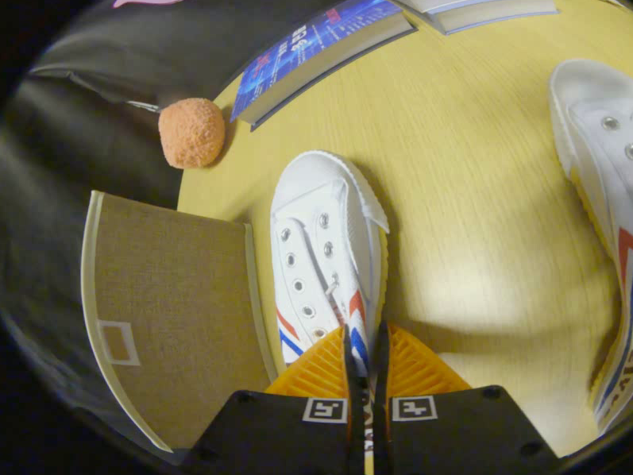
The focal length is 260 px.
Question: Depth to the orange fuzzy ball seen at column 192, row 133, please. Answer in a sentence.
Answer: By my estimate, the orange fuzzy ball seen at column 192, row 133 is 34.0 cm from the camera.

Question: So how far away from us is the tan fabric storage box seen at column 171, row 314 in this picture? Answer in a sentence.
Answer: The photo places the tan fabric storage box seen at column 171, row 314 at a depth of 19.0 cm.

Question: The spot at pixel column 503, row 260 — depth? Answer in a sentence.
Answer: The z-distance from the camera to the spot at pixel column 503, row 260 is 11.7 cm.

Question: The spot at pixel column 253, row 104 is how far from the camera? Answer in a sentence.
Answer: The range from the camera to the spot at pixel column 253, row 104 is 28.7 cm.

Question: How big is the depth gap between the blue-covered book seen at column 318, row 52 and the wooden table seen at column 474, row 171? Answer in a sentence.
Answer: The blue-covered book seen at column 318, row 52 is more remote from the camera than the wooden table seen at column 474, row 171 by 8.0 cm.

Question: Does the spot at pixel column 385, row 129 appear deeper in the image than the spot at pixel column 476, row 291?
Answer: Yes

Question: What's the distance to the spot at pixel column 247, row 61 from the camera position? Answer in a sentence.
Answer: The spot at pixel column 247, row 61 lies at roughly 51.2 cm from the camera.

Question: Give me the depth of the spot at pixel column 446, row 177. Answer in a sentence.
Answer: Measured from the camera, the spot at pixel column 446, row 177 is 14.7 cm away.

